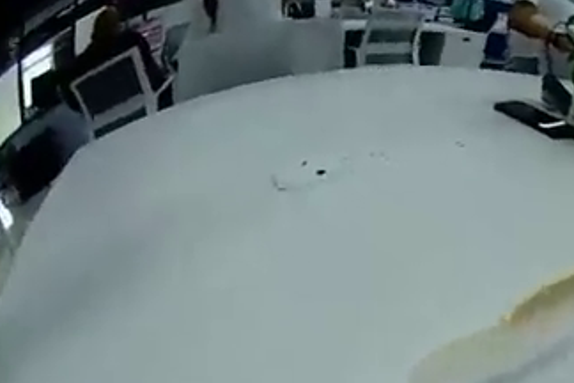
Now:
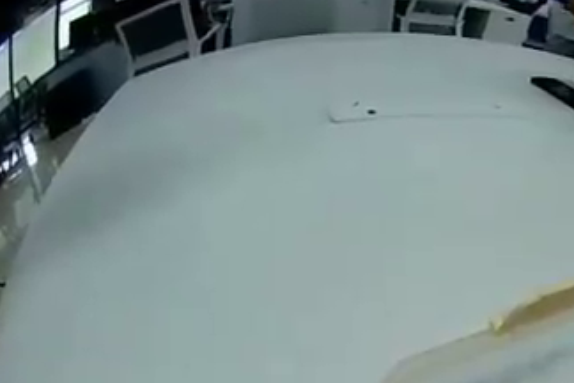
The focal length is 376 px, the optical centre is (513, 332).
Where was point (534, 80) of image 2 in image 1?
[497, 106]
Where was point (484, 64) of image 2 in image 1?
[444, 94]
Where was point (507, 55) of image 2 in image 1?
[467, 81]
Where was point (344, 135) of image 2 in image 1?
[296, 202]
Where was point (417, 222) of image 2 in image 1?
[387, 310]
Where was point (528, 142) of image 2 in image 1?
[502, 182]
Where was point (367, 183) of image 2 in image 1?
[325, 264]
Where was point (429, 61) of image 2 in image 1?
[386, 97]
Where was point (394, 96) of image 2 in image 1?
[349, 145]
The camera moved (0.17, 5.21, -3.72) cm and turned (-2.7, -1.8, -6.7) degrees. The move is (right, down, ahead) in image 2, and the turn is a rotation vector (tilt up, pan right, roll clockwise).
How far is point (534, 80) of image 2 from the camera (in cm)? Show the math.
In image 1: (497, 106)
Lens distortion: too large to triangulate
Depth ≈ 66.3 cm
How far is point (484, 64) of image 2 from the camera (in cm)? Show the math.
In image 1: (444, 94)
Lens distortion: too large to triangulate
Depth ≈ 66.5 cm
